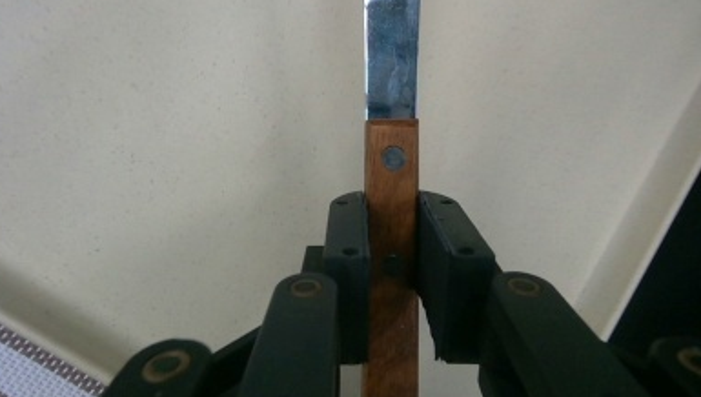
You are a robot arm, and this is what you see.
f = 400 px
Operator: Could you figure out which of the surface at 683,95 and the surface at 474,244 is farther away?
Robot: The surface at 683,95.
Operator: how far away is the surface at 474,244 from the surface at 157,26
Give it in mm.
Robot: 123 millimeters.
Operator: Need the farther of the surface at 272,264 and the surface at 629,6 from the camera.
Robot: The surface at 629,6.
